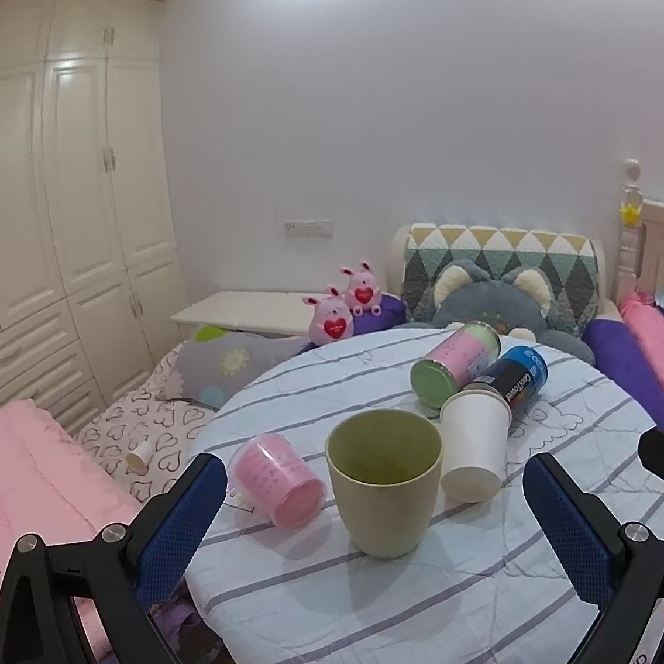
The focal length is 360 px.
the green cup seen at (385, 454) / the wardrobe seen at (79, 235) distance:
1837 mm.
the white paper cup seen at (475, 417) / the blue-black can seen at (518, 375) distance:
95 mm.
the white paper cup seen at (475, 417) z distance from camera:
309 mm.
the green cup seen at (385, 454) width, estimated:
66 mm.
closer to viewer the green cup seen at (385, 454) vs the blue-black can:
The green cup.
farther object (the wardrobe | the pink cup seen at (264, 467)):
The wardrobe.
